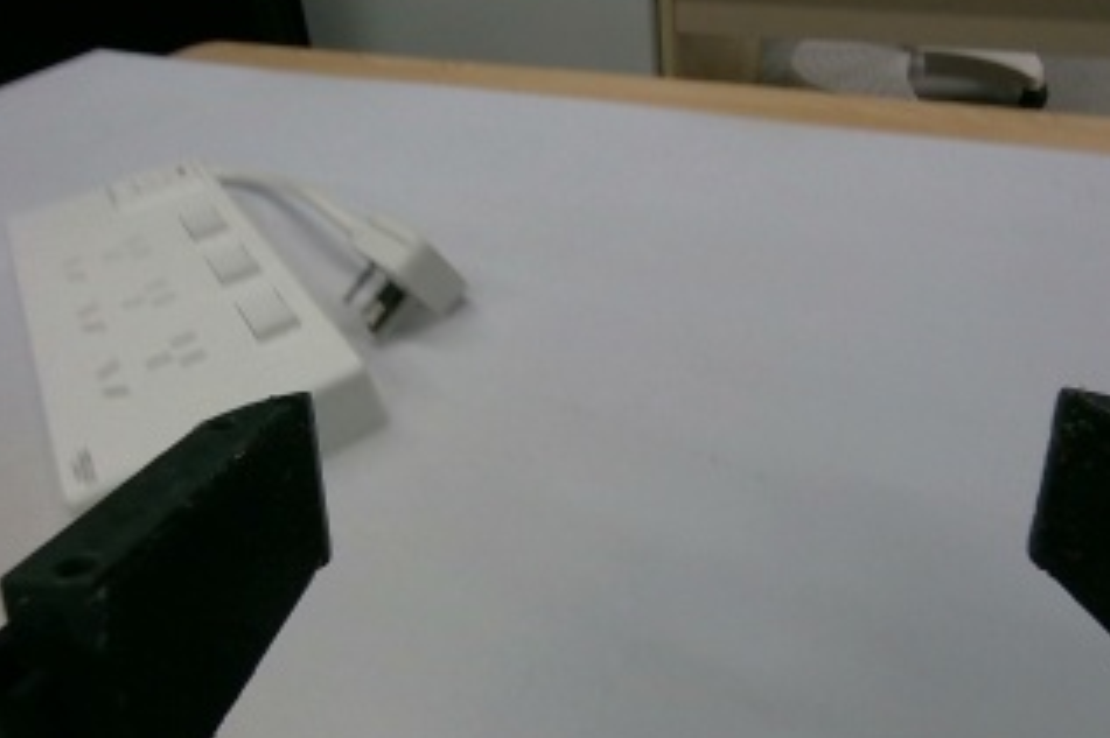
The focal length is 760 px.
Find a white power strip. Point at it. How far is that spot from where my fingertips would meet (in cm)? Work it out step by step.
Where the fingertips would meet: pixel (668, 411), depth ≈ 11.2 cm
White power strip: pixel (180, 327), depth ≈ 25.2 cm
Ahead = object depth - fingertip depth = 25.2 - 11.2 = 14.0 cm
Right of the fingertips ≈ -15.1 cm
Down from the fingertips ≈ -2.0 cm
Straight-line distance = √(ahead² + right² + down²) = √(14.0² + (-15.1)² + (-2.0)²) = 20.7 cm
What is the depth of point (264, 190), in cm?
38.7
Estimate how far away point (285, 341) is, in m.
0.24
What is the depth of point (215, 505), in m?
0.07
